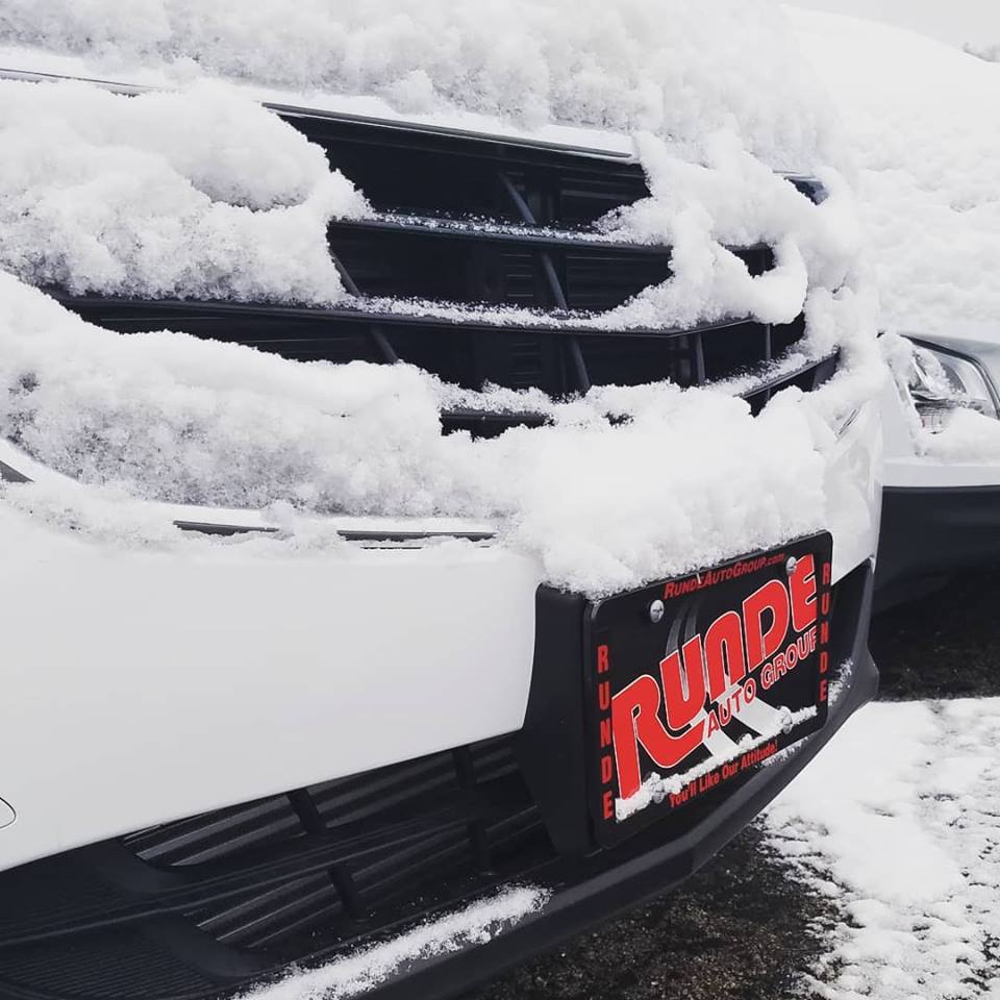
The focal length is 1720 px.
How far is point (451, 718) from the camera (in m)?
1.127
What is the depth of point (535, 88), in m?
1.197
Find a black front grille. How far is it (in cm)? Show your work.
Location: (482, 275)
Edges: (55, 291), (800, 322)
Size in the image = sqrt((800 - 55)**2 + (322 - 291)**2) = 746 px
Actual size ~ 52.5 cm
Depth = focal length * actual size / size in the image = 1720 * 52.5 / 746 = 121.0 cm
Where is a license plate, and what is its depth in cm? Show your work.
Location: (703, 682)
Edges: (591, 814), (831, 539)
Size in the image = sqrt((831 - 591)**2 + (814 - 539)**2) = 365 px
Actual size ~ 26.2 cm
Depth = focal length * actual size / size in the image = 1720 * 26.2 / 365 = 123.5 cm
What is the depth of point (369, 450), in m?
1.099
